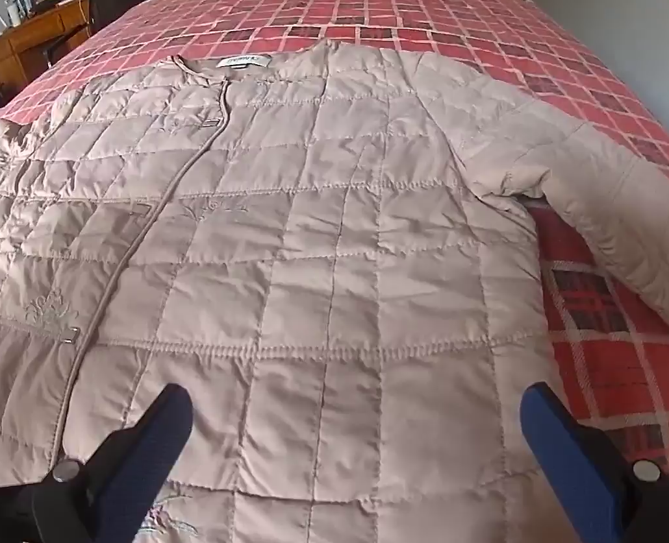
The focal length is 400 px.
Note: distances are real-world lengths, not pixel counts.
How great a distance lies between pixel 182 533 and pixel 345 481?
0.071 metres

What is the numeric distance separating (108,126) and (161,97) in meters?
0.064

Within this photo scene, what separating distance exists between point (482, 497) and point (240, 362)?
0.389 feet

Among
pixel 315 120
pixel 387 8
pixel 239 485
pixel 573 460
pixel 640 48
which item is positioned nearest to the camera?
pixel 573 460

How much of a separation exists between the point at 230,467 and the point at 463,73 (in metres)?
0.377

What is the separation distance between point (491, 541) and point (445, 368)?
0.077m

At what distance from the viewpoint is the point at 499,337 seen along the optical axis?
0.172 meters

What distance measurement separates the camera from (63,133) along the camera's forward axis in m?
0.347

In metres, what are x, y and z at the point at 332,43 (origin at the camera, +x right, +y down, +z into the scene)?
(-0.006, -0.257, 0.401)

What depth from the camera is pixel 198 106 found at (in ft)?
1.116

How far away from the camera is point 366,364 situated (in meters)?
0.171

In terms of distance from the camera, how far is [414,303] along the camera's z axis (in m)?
0.188

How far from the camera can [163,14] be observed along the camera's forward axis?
25.52 inches

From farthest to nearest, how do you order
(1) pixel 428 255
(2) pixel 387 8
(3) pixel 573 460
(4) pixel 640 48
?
(4) pixel 640 48, (2) pixel 387 8, (1) pixel 428 255, (3) pixel 573 460

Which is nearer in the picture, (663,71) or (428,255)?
(428,255)

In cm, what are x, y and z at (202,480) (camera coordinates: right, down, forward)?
(-5.5, 8.5, 14.3)

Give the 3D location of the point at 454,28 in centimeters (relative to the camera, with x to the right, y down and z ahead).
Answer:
(17.1, -36.1, 49.7)

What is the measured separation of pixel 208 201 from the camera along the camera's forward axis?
0.833ft

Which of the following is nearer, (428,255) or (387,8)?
(428,255)

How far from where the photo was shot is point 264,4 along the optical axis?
603mm

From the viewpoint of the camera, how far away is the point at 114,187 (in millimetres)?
276

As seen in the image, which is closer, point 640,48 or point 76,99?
point 76,99

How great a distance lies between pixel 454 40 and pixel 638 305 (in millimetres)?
424
